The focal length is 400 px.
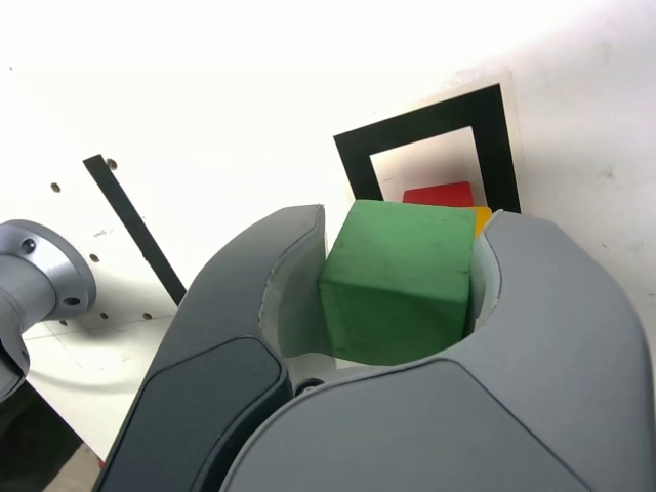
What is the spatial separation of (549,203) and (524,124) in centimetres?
5.2

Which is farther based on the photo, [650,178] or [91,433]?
[91,433]

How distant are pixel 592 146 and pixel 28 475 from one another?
0.953 metres

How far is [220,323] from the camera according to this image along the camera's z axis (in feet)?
0.258

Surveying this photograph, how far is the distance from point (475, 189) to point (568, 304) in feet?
0.619

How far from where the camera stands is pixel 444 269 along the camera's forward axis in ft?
0.340

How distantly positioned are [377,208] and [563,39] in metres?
0.156

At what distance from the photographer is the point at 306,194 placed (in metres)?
0.274

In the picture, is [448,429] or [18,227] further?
[18,227]

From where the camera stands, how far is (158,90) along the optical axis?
0.259m

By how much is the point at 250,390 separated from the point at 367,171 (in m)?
0.207

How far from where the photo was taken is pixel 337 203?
0.272 m

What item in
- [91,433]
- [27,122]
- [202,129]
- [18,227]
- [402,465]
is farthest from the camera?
[91,433]

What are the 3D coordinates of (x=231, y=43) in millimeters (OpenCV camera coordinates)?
(-55, -120, 234)

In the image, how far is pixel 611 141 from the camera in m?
0.217

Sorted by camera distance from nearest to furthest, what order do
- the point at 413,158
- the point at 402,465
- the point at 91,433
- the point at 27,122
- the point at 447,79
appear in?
the point at 402,465 < the point at 447,79 < the point at 413,158 < the point at 27,122 < the point at 91,433

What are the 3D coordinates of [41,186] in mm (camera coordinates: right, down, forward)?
(-230, -49, 322)

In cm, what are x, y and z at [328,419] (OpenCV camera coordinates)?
(0.1, 2.5, 5.7)

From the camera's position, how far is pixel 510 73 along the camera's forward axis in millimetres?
211

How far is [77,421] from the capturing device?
20.14 inches

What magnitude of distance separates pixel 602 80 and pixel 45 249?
0.414 metres

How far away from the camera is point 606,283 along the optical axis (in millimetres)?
74
